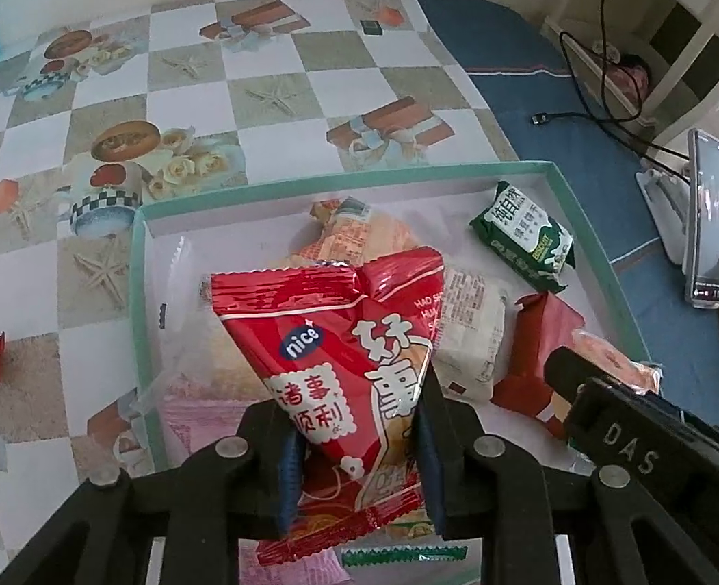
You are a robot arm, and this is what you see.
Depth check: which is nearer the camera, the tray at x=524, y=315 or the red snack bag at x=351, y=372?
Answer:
red snack bag
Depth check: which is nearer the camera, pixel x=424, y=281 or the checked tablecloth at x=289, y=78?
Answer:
pixel x=424, y=281
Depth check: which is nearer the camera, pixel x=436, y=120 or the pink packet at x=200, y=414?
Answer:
pink packet at x=200, y=414
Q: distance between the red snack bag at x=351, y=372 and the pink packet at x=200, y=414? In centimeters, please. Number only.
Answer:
10.3
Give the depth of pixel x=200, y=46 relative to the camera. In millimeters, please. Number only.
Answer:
305
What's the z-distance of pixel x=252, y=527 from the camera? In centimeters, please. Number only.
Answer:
6.7
